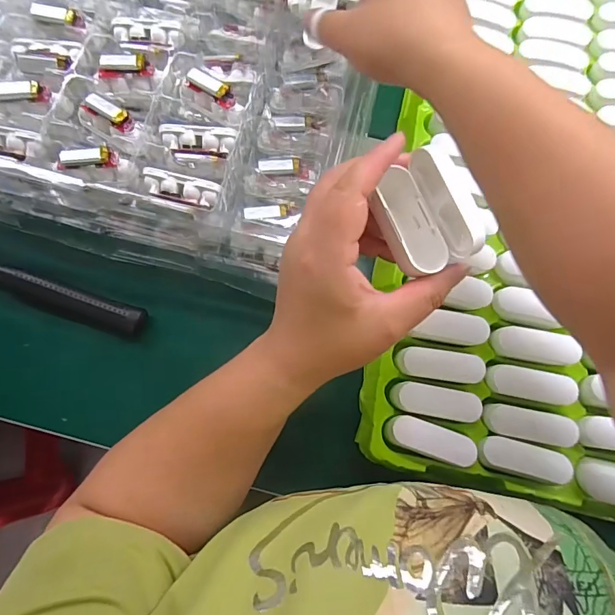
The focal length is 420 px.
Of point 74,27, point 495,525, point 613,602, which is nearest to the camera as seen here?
point 613,602

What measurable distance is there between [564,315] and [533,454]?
0.13m

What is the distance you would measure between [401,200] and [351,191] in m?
0.06

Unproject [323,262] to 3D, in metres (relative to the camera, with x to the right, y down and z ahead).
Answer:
(0.008, -0.024, 0.226)

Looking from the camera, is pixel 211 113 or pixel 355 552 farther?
pixel 211 113

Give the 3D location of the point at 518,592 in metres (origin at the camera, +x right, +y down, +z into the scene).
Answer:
(0.098, 0.134, 0.206)

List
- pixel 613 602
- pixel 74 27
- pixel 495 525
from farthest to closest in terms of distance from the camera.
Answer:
pixel 74 27 > pixel 495 525 > pixel 613 602

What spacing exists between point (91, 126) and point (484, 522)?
39.0 centimetres

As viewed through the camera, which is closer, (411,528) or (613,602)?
(613,602)

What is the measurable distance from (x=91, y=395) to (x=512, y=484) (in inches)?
13.64

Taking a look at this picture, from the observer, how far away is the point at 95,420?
348mm

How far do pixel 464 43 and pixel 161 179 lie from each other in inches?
8.57

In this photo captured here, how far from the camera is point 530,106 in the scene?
240 millimetres

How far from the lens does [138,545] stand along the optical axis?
24.3 centimetres

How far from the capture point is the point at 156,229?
0.34 metres

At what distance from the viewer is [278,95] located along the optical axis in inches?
14.64

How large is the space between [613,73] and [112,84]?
1.485 feet

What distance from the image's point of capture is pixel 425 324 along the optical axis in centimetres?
36.2

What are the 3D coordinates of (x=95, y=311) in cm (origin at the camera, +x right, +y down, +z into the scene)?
(-18.1, 0.4, 35.1)

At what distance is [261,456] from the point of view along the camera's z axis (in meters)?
0.31

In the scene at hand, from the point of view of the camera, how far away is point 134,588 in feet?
0.71

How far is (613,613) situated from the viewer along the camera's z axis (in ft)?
0.63
